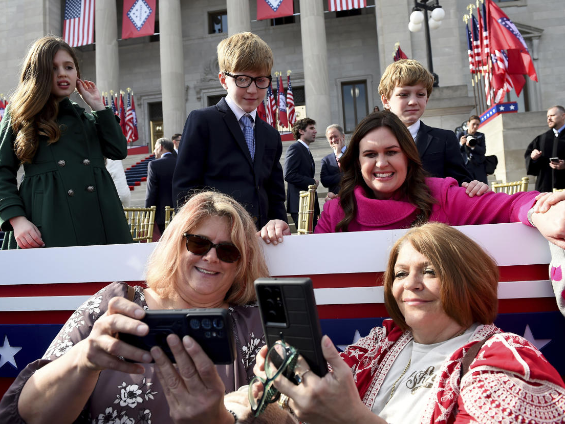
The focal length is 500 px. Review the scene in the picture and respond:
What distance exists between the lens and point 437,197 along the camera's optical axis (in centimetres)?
253

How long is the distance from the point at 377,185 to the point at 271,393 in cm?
142

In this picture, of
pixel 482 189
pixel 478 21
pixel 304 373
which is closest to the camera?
pixel 304 373

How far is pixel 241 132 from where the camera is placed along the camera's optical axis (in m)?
3.10

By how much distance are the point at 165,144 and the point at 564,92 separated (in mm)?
20334

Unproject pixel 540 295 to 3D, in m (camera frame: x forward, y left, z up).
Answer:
(2.11, -1.09, -0.35)

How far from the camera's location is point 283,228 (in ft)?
8.02

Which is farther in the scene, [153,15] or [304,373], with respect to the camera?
[153,15]

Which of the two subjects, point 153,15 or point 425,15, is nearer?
point 425,15

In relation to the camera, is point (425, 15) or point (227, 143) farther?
point (425, 15)

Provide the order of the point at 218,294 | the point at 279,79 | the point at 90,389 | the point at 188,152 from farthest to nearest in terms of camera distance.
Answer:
the point at 279,79
the point at 188,152
the point at 218,294
the point at 90,389

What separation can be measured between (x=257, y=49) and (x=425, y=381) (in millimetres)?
2013

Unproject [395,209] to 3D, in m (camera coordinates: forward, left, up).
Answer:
(2.47, -0.56, 0.01)

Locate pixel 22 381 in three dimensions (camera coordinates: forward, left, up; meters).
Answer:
(1.64, 0.84, -0.55)

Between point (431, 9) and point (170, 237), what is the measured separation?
1277 cm

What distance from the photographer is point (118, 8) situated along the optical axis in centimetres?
2788

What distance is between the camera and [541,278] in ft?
6.95

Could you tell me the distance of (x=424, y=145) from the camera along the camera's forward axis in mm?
3299

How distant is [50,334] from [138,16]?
2294cm

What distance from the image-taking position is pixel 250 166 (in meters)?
3.11

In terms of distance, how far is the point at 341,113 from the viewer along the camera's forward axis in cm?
2448

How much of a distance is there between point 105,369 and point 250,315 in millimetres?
568

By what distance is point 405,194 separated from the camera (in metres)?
2.57
